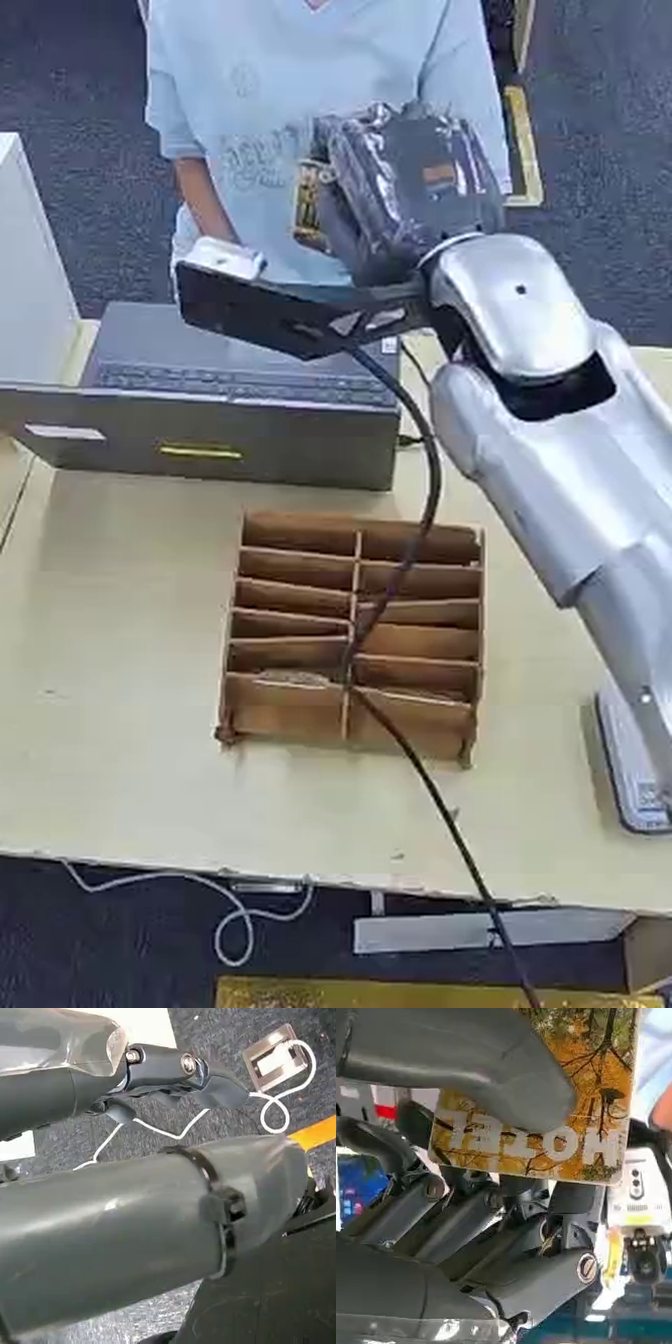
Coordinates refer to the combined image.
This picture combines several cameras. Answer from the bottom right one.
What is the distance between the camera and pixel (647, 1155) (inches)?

71.8

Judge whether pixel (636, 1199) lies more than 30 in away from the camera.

Yes

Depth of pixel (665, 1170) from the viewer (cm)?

182.3

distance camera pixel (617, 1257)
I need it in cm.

190.5

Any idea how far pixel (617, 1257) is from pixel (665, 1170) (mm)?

441

